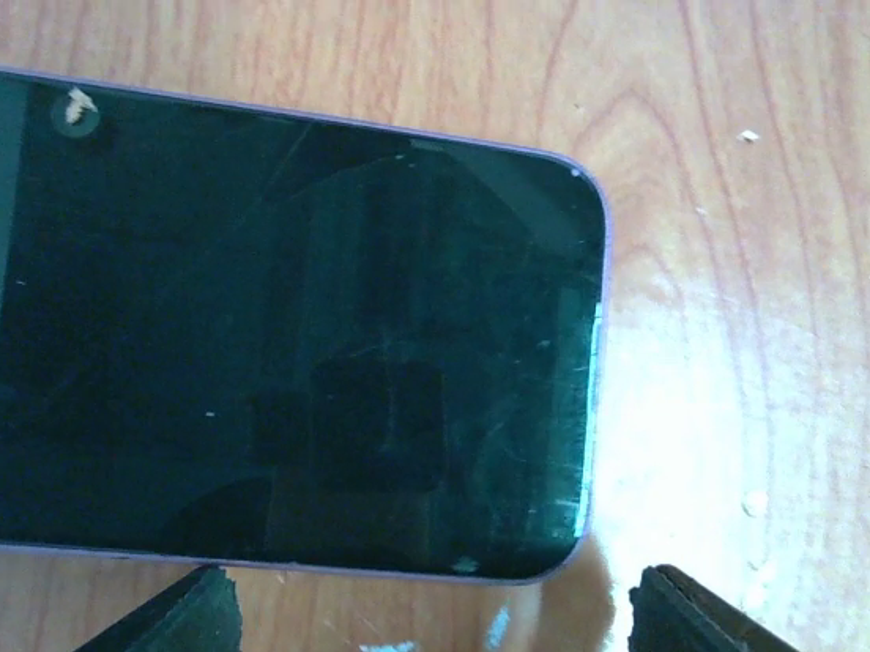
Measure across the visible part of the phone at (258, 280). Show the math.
Real span ≈ 7.1 cm
Endpoints: (237, 562), (272, 110)
Apparent span = √((272 - 237)² + (562 - 110)²) = 453 px
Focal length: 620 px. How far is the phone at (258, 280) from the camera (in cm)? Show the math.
Distance from the camera = focal length × real span / apparent span = 620 × 7.1 / 453 = 9.7 cm
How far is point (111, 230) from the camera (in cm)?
9.3
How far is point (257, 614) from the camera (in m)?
0.10
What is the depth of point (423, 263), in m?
0.10
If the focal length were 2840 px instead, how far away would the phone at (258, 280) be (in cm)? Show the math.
Distance from the camera = focal length × real span / apparent span = 2840 × 7.1 / 453 = 44.5 cm
